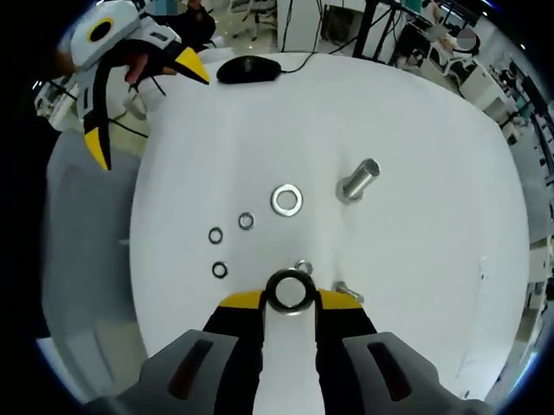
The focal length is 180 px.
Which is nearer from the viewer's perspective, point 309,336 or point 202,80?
point 202,80

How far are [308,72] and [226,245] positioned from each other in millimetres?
308

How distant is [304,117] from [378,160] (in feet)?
0.381

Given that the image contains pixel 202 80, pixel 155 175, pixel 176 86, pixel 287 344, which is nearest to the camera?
pixel 202 80

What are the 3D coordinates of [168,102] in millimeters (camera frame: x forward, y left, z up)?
(245, 212, 201)

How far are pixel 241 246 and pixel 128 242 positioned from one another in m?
0.182

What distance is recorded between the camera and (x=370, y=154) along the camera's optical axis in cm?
21.6

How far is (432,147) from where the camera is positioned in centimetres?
22.3

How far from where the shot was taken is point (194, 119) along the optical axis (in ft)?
0.757

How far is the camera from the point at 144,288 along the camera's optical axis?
0.178m

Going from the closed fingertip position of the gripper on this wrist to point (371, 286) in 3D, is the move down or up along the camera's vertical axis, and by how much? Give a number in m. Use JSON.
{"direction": "down", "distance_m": 0.024}

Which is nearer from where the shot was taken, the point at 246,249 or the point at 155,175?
the point at 246,249

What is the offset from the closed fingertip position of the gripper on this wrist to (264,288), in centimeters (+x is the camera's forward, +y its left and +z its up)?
(5.6, 2.4, -2.0)

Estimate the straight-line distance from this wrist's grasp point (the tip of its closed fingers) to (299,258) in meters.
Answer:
0.065

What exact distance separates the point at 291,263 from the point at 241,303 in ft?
0.356

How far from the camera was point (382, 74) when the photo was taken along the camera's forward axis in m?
0.262

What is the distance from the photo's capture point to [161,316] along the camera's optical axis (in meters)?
0.170

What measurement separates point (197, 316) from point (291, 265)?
12.8cm

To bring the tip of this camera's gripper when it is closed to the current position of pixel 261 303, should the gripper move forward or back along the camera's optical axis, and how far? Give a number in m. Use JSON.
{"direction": "back", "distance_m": 0.038}

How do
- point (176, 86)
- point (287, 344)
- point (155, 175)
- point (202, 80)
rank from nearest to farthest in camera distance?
point (202, 80) < point (287, 344) < point (155, 175) < point (176, 86)

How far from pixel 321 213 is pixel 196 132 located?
0.205m

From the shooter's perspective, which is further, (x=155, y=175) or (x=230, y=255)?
(x=155, y=175)

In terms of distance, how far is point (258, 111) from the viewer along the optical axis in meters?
0.230

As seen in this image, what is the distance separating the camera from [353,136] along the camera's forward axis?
0.222 metres

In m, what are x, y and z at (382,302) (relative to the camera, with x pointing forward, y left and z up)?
(0.175, -0.116, -0.107)

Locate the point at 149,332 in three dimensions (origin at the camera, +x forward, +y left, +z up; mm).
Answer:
(163, 189, -171)

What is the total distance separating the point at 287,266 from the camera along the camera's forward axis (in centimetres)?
18.6
